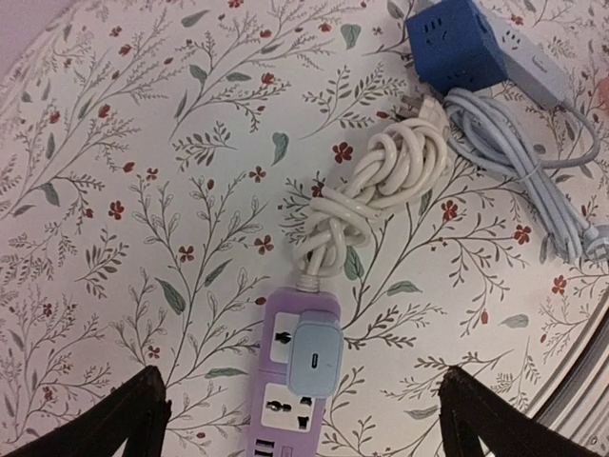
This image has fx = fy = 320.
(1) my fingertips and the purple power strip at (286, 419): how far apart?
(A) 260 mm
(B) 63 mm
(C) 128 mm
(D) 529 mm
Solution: C
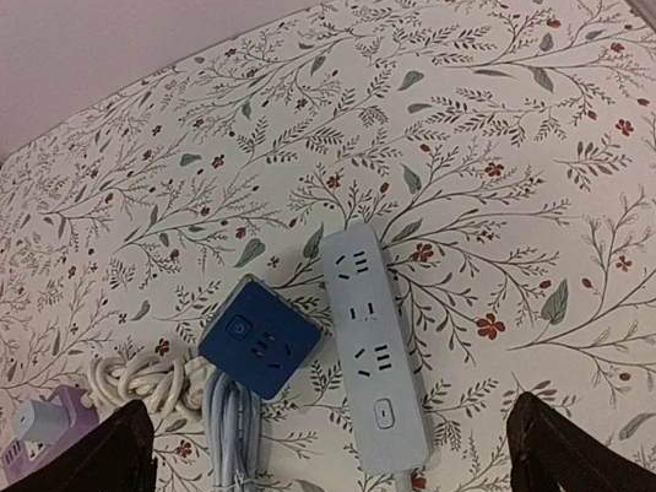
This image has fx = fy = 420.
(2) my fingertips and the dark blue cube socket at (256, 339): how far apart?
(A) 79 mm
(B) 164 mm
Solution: B
